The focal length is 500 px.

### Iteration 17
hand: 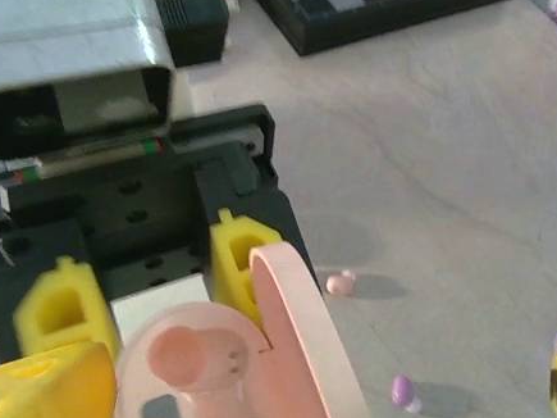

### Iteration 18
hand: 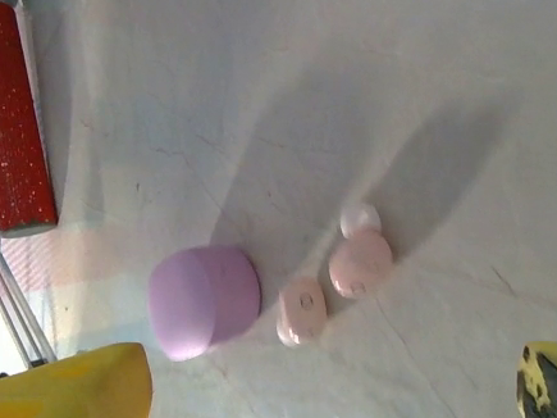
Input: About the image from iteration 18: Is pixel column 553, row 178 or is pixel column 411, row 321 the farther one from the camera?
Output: pixel column 411, row 321
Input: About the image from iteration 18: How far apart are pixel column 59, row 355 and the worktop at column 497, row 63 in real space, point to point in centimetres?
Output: 42.5 cm
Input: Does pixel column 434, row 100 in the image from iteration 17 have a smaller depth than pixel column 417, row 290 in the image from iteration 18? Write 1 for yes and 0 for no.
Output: 0
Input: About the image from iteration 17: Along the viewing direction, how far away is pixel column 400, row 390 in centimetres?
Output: 37.4 cm
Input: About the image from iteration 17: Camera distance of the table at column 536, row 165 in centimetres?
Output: 51.7 cm
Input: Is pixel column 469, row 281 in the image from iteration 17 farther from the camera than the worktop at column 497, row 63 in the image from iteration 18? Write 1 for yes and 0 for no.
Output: 1
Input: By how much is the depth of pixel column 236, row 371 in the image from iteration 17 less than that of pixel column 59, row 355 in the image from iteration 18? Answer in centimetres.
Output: 30.5 cm
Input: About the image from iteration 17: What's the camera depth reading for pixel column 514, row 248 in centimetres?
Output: 45.9 cm
